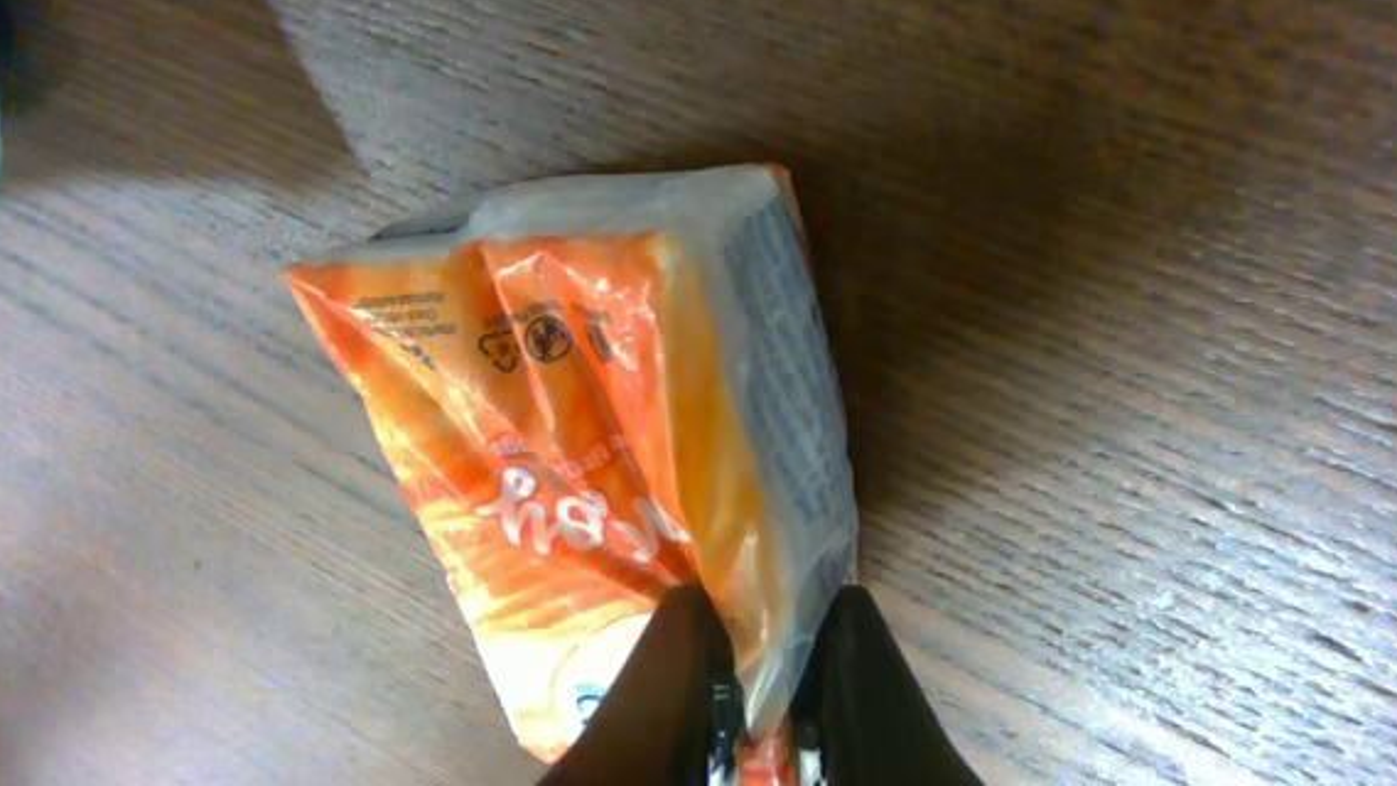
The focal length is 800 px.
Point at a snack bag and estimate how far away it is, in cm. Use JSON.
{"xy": [570, 330], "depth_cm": 7.8}
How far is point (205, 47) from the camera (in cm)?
10.9
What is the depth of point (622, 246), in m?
0.07
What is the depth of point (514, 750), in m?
0.15
